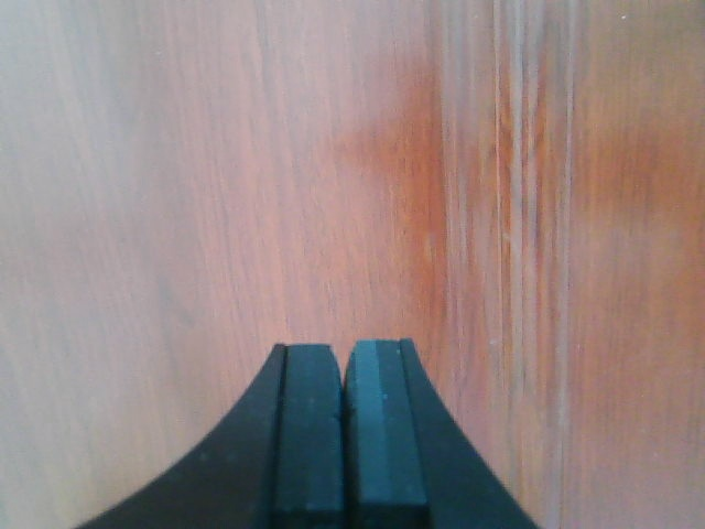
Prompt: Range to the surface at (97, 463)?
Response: 35.9 cm

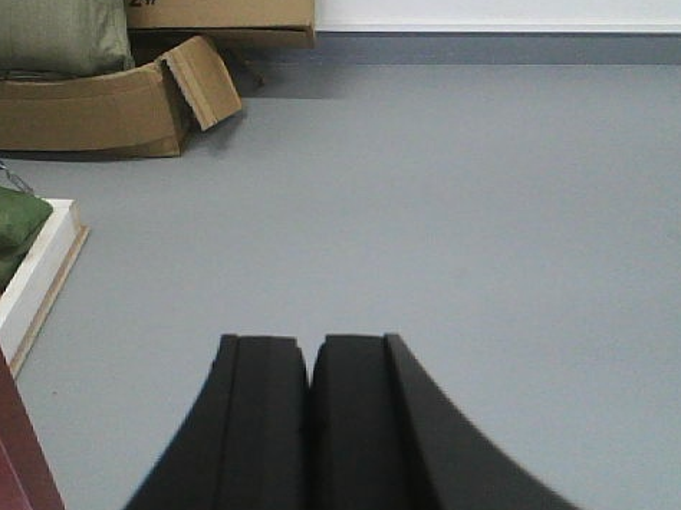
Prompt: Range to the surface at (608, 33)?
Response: 218.1 cm

